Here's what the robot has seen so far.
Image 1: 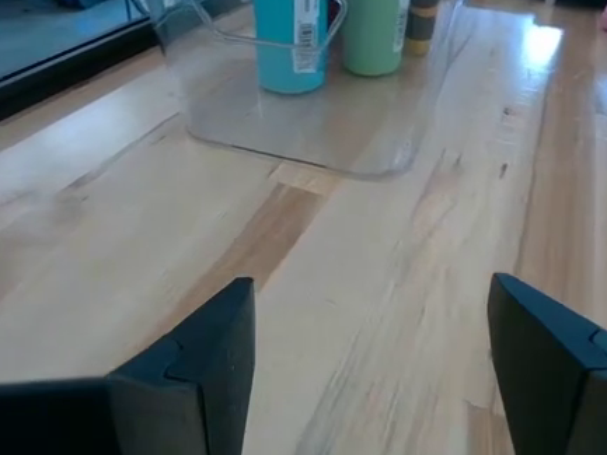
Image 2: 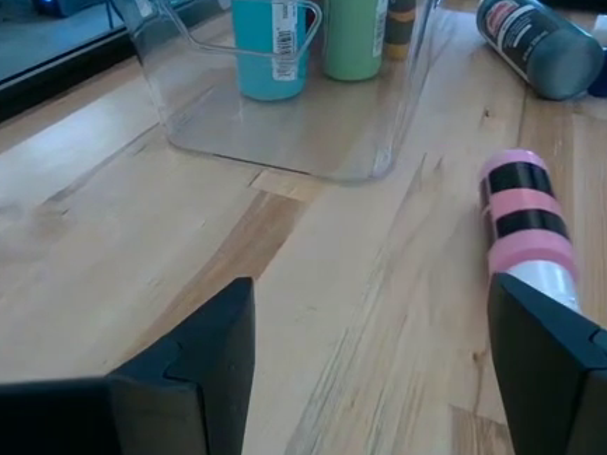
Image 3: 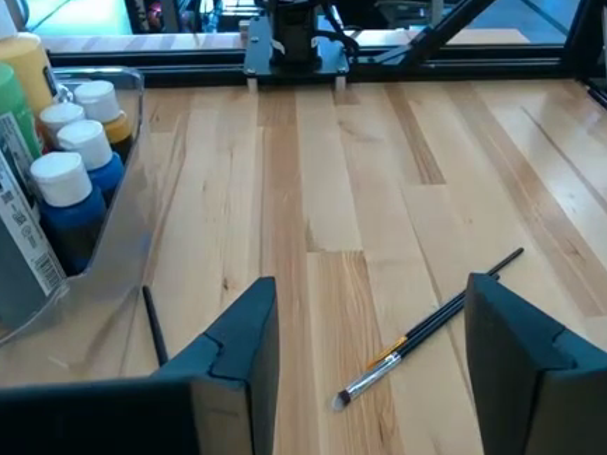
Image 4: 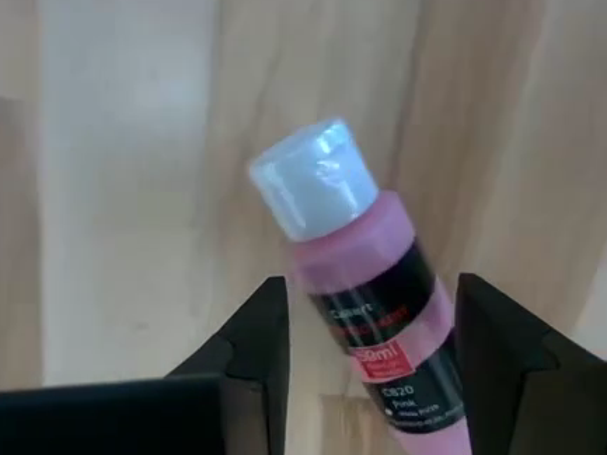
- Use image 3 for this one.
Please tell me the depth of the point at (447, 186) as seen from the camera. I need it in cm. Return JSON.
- {"estimate_cm": 40.0}
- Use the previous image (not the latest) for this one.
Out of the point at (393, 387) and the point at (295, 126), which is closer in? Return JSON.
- {"estimate": "point at (393, 387)"}
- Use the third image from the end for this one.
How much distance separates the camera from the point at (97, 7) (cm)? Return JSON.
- {"estimate_cm": 332.2}
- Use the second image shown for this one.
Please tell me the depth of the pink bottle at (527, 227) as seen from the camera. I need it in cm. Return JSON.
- {"estimate_cm": 18.6}
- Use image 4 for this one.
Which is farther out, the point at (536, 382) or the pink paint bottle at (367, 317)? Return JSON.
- {"estimate": "pink paint bottle at (367, 317)"}
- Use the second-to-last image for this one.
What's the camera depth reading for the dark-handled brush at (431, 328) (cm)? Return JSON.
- {"estimate_cm": 28.7}
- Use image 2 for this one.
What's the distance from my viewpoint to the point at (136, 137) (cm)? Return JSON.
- {"estimate_cm": 30.2}
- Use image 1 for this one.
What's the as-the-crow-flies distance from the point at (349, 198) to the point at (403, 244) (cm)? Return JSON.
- {"estimate_cm": 4.3}
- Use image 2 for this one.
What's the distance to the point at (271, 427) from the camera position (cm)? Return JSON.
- {"estimate_cm": 15.4}
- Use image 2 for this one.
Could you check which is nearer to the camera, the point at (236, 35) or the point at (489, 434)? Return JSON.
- {"estimate": "point at (489, 434)"}
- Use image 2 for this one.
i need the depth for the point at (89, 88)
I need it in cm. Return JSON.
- {"estimate_cm": 35.9}
